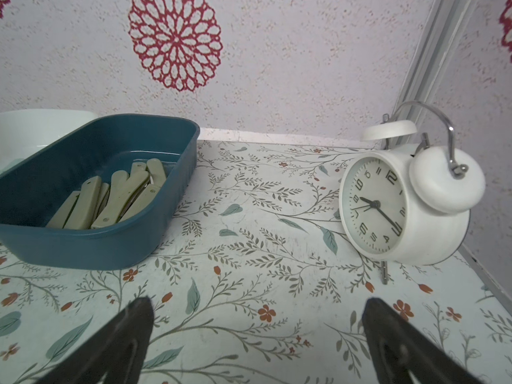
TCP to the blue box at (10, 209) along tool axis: 12 centimetres
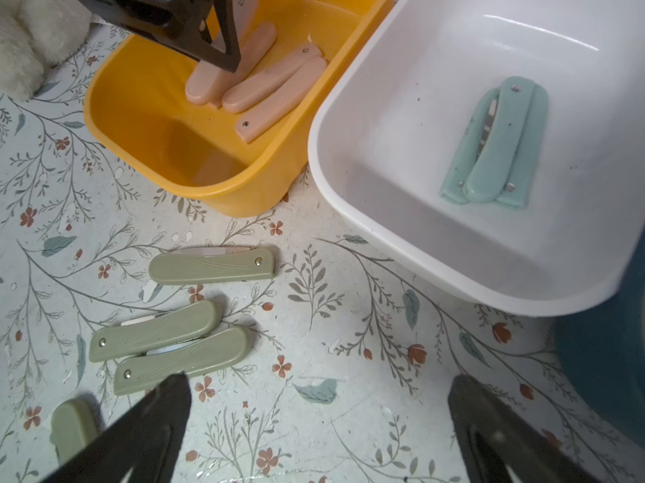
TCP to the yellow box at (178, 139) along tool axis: 21 centimetres
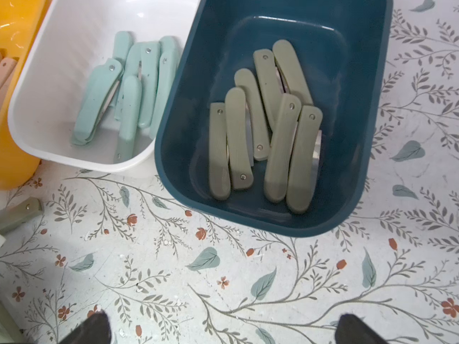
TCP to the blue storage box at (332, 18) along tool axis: 25 centimetres
